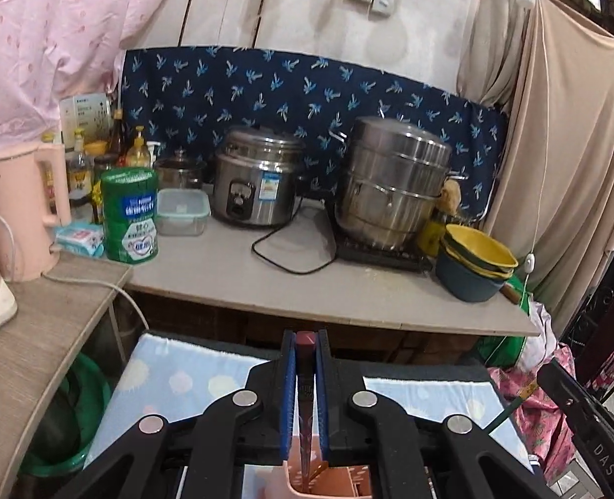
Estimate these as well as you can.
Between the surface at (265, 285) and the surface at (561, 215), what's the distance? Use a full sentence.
A straight line from the surface at (265, 285) to the surface at (561, 215) would be 119.5 cm long.
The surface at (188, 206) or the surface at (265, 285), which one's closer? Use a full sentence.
Comparing how far the surface at (265, 285) and the surface at (188, 206) are from the camera, the nearer is the surface at (265, 285).
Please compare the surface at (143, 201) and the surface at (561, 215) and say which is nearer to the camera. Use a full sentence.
Between the surface at (561, 215) and the surface at (143, 201), the nearer to the camera turns out to be the surface at (143, 201).
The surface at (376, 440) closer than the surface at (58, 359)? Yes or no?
Yes
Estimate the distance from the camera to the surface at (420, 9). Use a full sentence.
The distance between the lens and the surface at (420, 9) is 85.6 cm.
